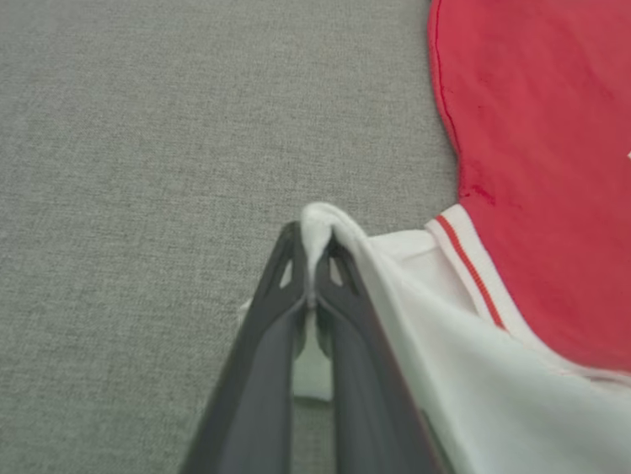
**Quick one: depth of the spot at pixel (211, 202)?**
16cm

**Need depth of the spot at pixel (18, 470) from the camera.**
11cm

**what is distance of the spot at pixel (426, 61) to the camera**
23cm

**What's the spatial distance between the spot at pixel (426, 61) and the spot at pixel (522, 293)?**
14cm

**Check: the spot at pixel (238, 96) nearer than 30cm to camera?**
yes

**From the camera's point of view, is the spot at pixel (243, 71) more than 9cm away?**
yes

